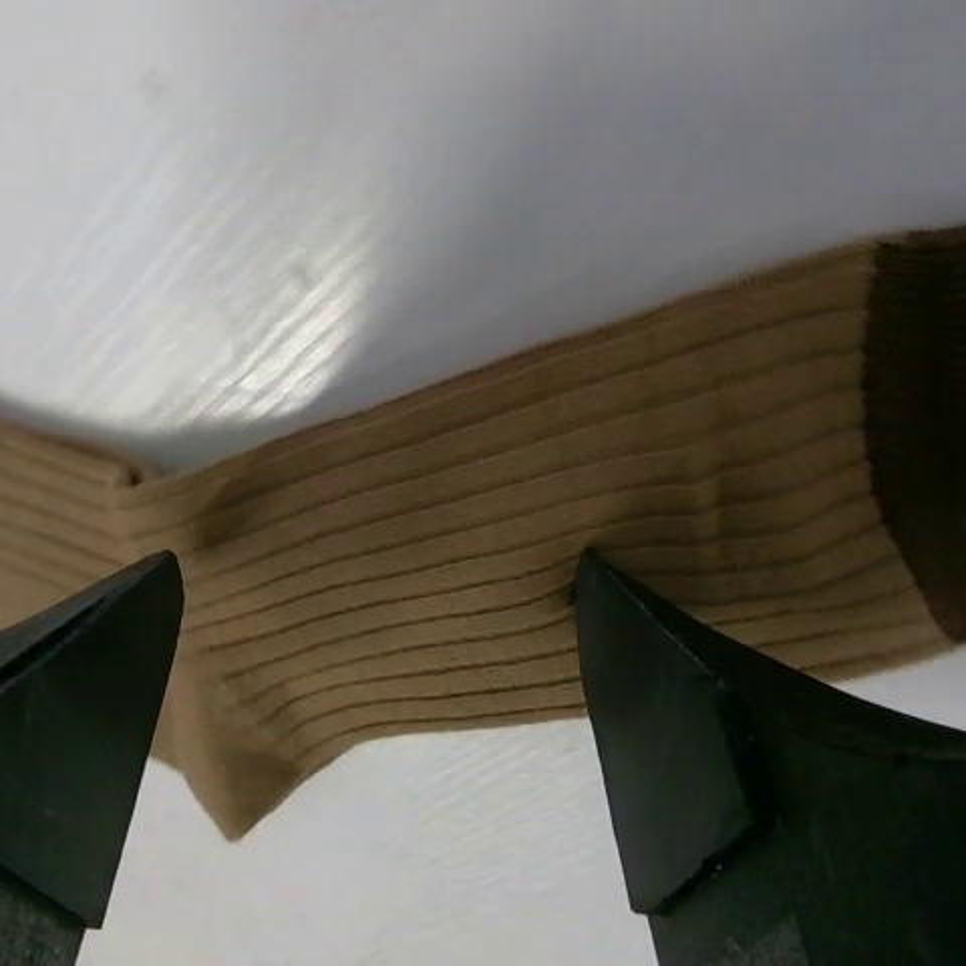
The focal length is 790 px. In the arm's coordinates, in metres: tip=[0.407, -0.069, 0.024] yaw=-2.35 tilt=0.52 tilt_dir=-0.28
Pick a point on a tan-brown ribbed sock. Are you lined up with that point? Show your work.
Tan-brown ribbed sock: pixel (379, 558)
Going straight down, the gripper lands at: (377, 572)
Gap right in the picture ≈ 0.001 m
Gap up in the picture ≈ 0.002 m
Picture right, in the arm's axes = (cos(yaw), sin(yaw)) = (cos(-2.35), sin(-2.35)) = (-0.703, -0.711)
Picture up, in the arm's axes = (-sin(yaw), cos(yaw)) = (0.711, -0.703)
Move = gap right × picture right + gap up × picture up = 0.001 × (-0.703, -0.711) + 0.002 × (0.711, -0.703) = (0.001, -0.002) m
New position = tip + move = (0.407, -0.069) + (0.001, -0.002) = (0.408, -0.071) m
Distance to move = √(0.001² + (-0.002)²) = 0.002 m
Lined up (within 0.02 m)? 0.002 < 0.02, so yes
